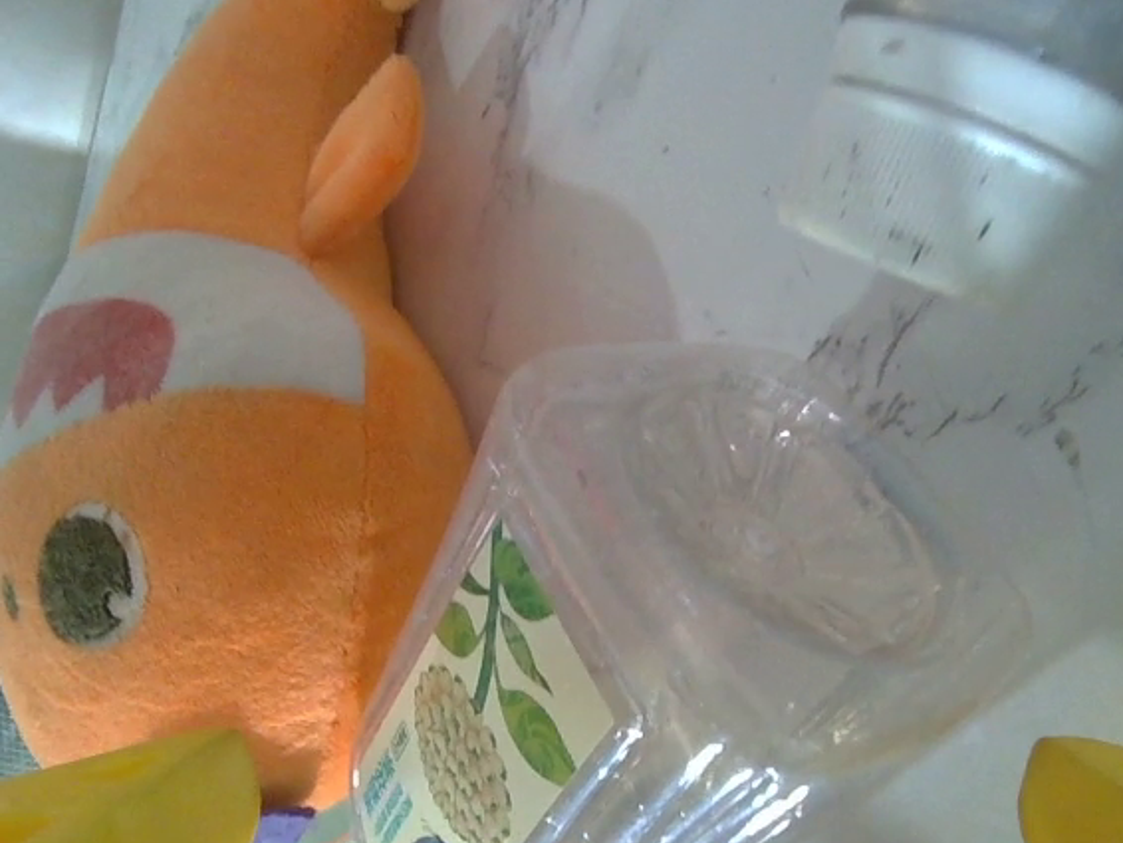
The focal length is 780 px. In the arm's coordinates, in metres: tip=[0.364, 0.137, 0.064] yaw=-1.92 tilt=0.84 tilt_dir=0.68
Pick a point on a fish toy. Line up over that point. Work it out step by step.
Fish toy: pixel (199, 449)
Where the gripper would land: (639, 775)
Error right in the image ≈ -0.073 m
Error up in the image ≈ 0.039 m
Image right, in the arm's axes = (cos(yaw), sin(yaw)) = (cos(-1.92), sin(-1.92)) = (-0.342, -0.940)
Image up, in the arm's axes = (-sin(yaw), cos(yaw)) = (0.940, -0.342)
Move = error right * image right + error up * image up = -0.073 * (-0.342, -0.940) + 0.039 * (0.940, -0.342) = (0.062, 0.055) m
New position = tip + move = (0.364, 0.137) + (0.062, 0.055) = (0.426, 0.192) m
Length of the move = sqrt(0.062^2 + 0.055^2) = 0.083 m
Lined up already (within 0.02 m)? 0.083 >= 0.02, so no
